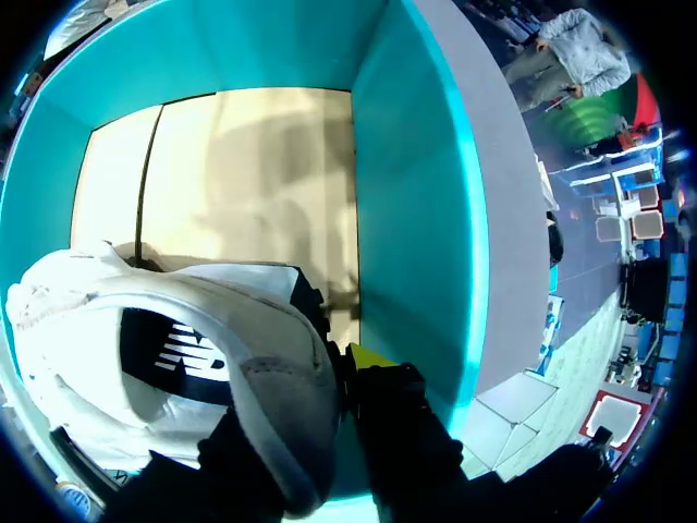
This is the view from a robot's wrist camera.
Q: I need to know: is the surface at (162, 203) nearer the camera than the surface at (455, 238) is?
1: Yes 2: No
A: 2: No
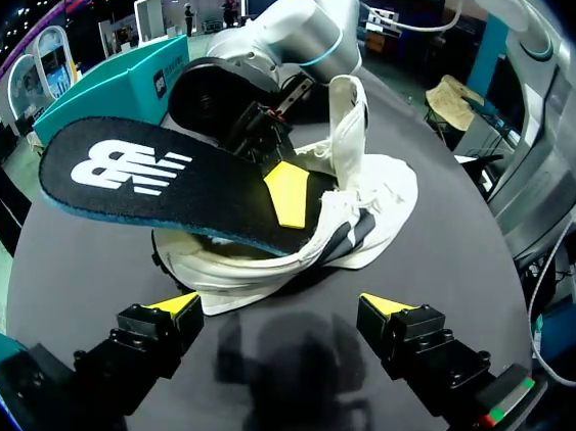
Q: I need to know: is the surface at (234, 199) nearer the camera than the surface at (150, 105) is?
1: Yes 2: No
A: 1: Yes
